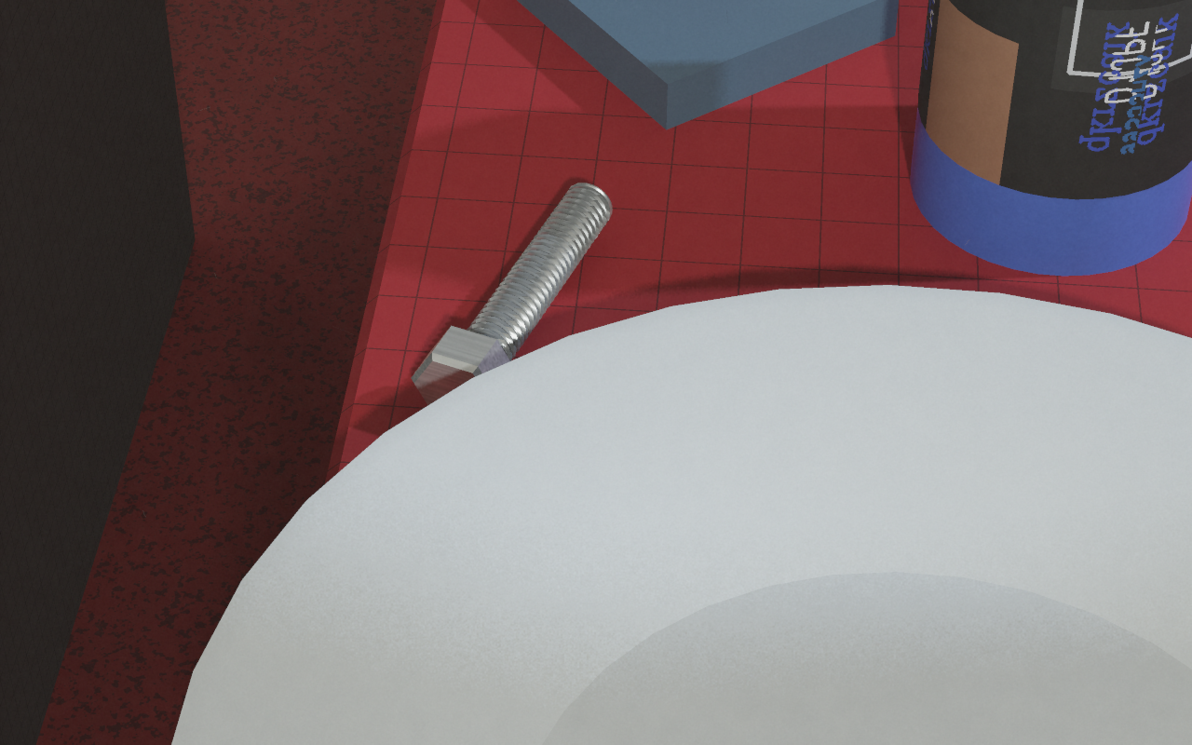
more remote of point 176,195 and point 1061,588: Point 176,195.
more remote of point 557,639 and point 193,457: Point 193,457.
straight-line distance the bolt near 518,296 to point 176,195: 42.6 inches.
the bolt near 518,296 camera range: 15.0 inches.
